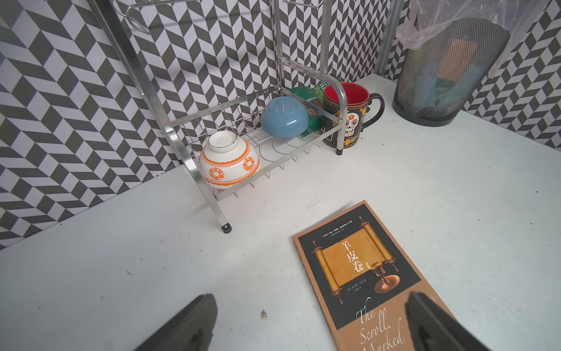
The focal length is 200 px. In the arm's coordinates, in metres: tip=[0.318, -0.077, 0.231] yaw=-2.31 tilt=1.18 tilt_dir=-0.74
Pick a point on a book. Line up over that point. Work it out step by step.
Book: pixel (358, 273)
Going straight down, the gripper lands at: (293, 338)
Error right in the picture ≈ 0.103 m
Error up in the picture ≈ 0.075 m
Picture right, in the arm's axes = (cos(yaw), sin(yaw)) = (cos(-2.31), sin(-2.31)) = (-0.674, -0.739)
Picture up, in the arm's axes = (-sin(yaw), cos(yaw)) = (0.739, -0.674)
Move = error right × picture right + error up × picture up = 0.103 × (-0.674, -0.739) + 0.075 × (0.739, -0.674) = (-0.014, -0.127) m
Goal = tip + move = (0.318, -0.077) + (-0.014, -0.127) = (0.304, -0.204) m
Length of the move = √((-0.014)² + (-0.127)²) = 0.128 m
Already lined up (within 0.02 m)? 0.128 ≥ 0.02, so no
